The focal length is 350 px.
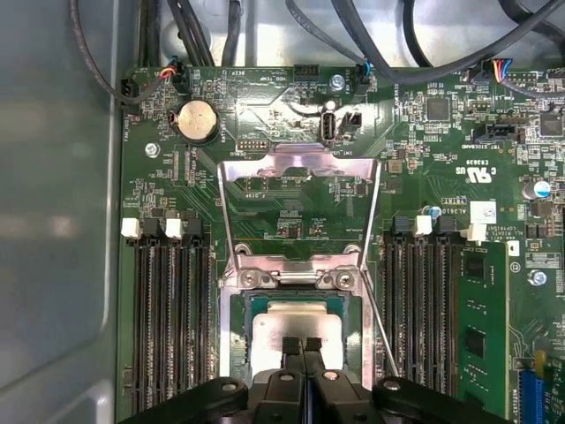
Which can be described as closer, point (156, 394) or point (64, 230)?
point (64, 230)

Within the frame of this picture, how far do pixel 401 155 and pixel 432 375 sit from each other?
11.0cm

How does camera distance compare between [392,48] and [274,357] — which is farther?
[392,48]

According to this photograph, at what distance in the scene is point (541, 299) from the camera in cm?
17.3

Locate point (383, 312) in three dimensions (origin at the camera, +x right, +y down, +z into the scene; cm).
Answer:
(5.1, 4.8, 17.3)

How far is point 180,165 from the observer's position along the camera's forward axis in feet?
0.587

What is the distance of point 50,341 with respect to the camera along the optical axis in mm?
130

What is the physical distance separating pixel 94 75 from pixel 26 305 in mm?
96

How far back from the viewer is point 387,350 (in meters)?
0.172

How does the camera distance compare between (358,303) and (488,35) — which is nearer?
(358,303)

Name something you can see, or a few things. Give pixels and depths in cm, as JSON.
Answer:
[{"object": "cpu", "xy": [284, 322], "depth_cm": 16.4}]

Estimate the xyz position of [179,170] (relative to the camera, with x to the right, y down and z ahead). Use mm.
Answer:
(-51, -23, 179)

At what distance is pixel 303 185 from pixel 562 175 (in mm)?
132

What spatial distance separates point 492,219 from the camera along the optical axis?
0.175m

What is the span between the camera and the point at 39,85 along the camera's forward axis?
0.122 m

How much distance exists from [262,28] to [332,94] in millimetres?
59

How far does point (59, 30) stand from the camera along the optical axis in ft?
0.436

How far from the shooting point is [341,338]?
0.547 feet
